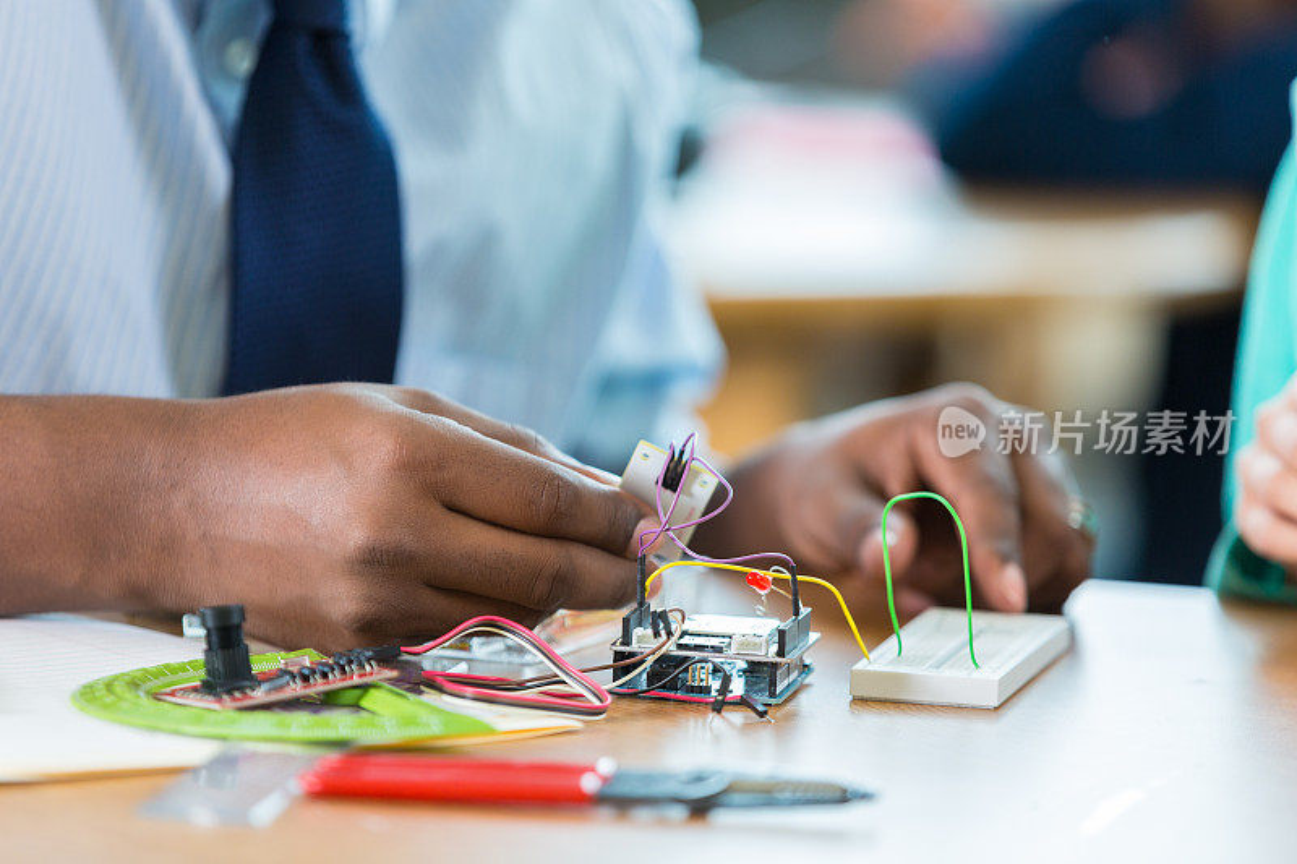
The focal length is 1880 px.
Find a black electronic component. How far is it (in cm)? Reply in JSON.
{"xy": [226, 650], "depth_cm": 56.3}
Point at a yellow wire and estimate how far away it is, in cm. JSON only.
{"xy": [772, 576], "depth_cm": 64.2}
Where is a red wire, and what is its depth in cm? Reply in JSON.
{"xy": [514, 699], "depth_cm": 57.9}
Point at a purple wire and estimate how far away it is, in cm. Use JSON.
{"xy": [701, 517], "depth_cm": 66.6}
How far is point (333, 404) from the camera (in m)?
0.65
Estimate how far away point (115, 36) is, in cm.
84.8
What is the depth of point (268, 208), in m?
0.82
